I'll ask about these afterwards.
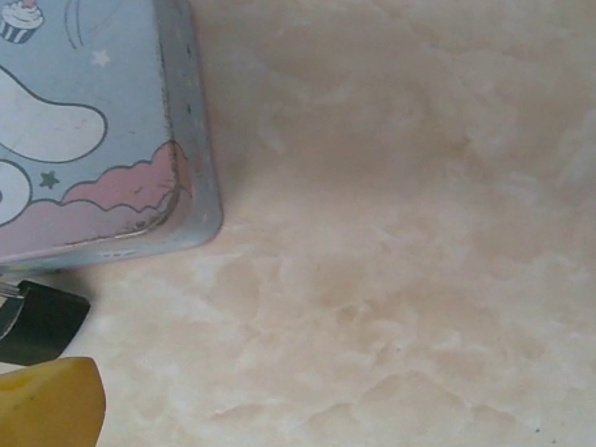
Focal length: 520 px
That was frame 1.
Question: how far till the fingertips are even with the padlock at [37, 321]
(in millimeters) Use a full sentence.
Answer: The axial distance from the jaws to the padlock at [37, 321] is 88 mm.

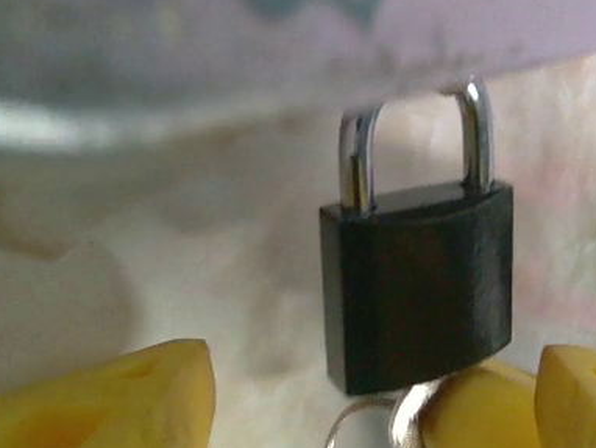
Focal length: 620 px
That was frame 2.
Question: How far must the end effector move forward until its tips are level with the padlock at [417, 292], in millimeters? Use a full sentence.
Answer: The axial distance from the jaws to the padlock at [417, 292] is 6 mm.

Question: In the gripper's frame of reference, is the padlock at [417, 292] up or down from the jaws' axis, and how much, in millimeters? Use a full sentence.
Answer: Relative to where the jaws point in the wrist view, the padlock at [417, 292] is 11 mm up.

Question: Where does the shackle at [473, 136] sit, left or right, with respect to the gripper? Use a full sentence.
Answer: The shackle at [473, 136] is positioned to the gripper's right.

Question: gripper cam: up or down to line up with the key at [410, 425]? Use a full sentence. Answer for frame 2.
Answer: Going by the hand-eye camera, the hand must shift toward the key at [410, 425] down.

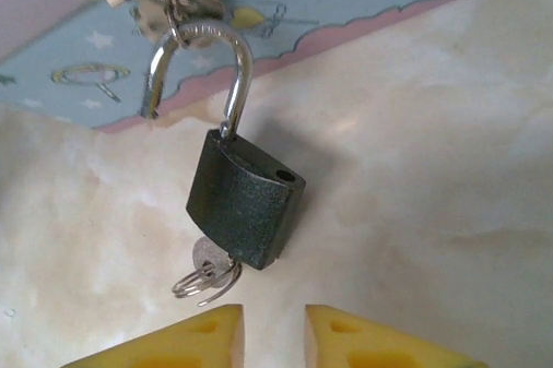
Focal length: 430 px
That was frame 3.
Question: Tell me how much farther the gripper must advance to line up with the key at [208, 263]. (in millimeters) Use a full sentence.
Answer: Along the gripper's pointing direction, the key at [208, 263] lies ahead of the fingertips by 43 mm.

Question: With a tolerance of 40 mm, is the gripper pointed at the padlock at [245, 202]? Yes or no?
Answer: Yes.

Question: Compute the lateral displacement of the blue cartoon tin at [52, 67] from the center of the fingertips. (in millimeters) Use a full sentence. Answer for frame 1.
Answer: With respect to the gripper tips, the lateral displacement of the blue cartoon tin at [52, 67] is 96 mm left.

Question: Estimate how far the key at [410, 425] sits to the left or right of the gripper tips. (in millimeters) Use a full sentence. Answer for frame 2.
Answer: The side offset from the fingertips to the key at [410, 425] works out to 6 mm right.

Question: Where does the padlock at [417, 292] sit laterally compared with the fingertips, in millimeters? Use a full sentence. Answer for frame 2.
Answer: The off-center distance of the padlock at [417, 292] from the gripper centerline is 6 mm right.

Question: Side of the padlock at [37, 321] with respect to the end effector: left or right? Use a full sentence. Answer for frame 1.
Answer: With the gripper as reference, the padlock at [37, 321] sits to the left.

